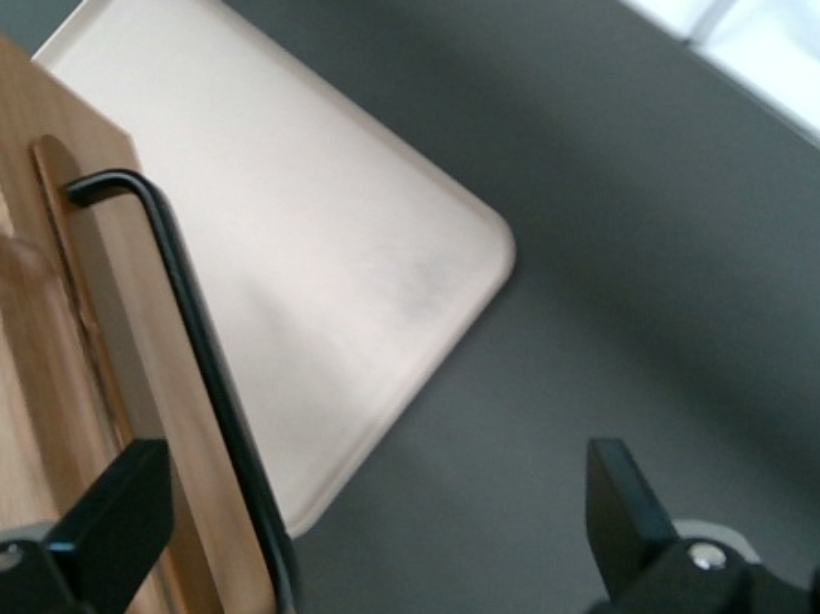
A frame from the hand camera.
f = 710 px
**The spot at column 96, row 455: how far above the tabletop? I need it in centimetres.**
33.7 cm

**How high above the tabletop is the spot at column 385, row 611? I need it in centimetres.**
0.0 cm

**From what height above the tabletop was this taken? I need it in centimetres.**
51.1 cm

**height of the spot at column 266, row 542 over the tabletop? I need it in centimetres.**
30.8 cm

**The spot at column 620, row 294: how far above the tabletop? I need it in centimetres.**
0.0 cm

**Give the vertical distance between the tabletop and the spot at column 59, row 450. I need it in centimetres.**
34.8 cm

